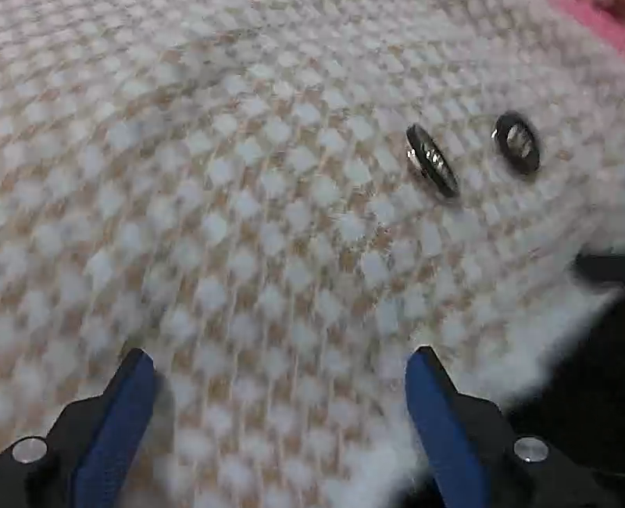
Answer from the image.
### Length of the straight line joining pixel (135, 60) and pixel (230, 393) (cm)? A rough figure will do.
Best guess: 11 centimeters.

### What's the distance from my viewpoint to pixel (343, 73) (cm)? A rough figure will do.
Estimated at 16 centimeters.

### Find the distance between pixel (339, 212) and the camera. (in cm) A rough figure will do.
Depth: 13 centimeters.

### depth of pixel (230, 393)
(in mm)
Estimated at 109 millimeters.

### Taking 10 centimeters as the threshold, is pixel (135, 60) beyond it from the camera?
yes

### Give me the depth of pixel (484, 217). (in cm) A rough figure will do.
It's about 16 centimeters away.

